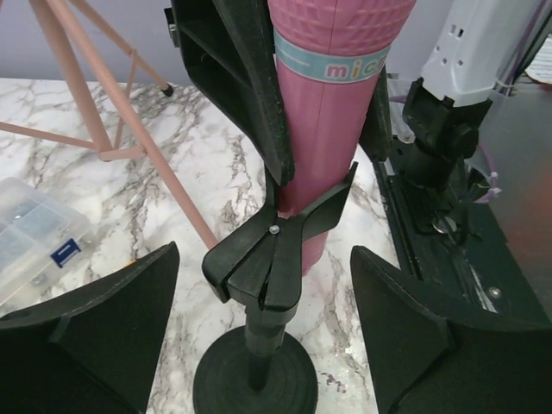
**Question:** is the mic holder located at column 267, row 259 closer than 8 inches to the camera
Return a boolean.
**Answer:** true

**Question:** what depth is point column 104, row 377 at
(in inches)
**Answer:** 3.4 inches

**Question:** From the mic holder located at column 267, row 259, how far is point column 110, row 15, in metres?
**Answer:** 0.656 metres

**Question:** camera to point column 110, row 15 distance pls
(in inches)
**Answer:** 23.3 inches

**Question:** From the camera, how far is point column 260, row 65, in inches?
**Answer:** 4.3 inches

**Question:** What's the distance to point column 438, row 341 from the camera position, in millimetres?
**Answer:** 68 millimetres

